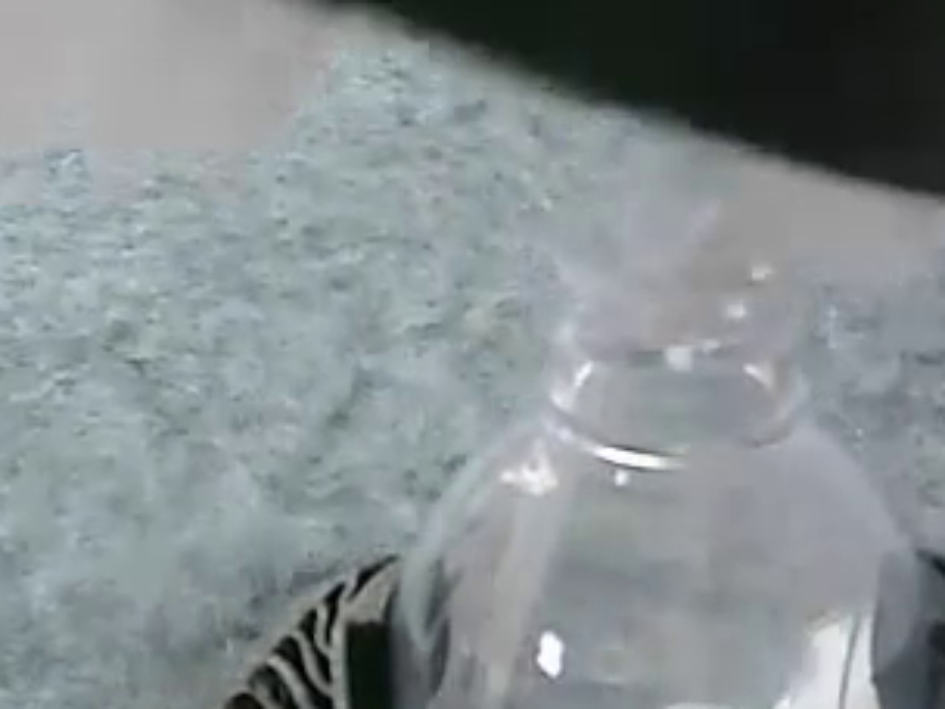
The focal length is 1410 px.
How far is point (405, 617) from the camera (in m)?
0.115
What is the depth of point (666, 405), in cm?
13.4
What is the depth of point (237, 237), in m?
0.317
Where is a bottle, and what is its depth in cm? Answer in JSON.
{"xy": [660, 626], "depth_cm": 12.9}
